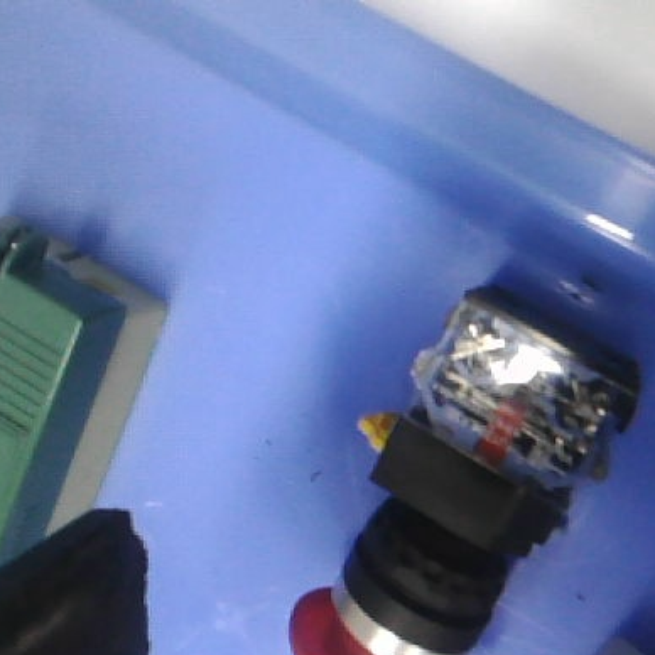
Would the gripper still be short of the blue plastic tray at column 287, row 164 after advancing 0.091 metres in the direction it points? Format: JSON

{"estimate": false}

How far in front of the end effector tip, along its axis, is the green block at column 2, row 341? (in meters) Format: JSON

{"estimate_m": 0.043}

teleop check: sideways distance from claw to the green block at column 2, row 341? (in meters) Format: JSON Positive means right.

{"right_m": -0.074}

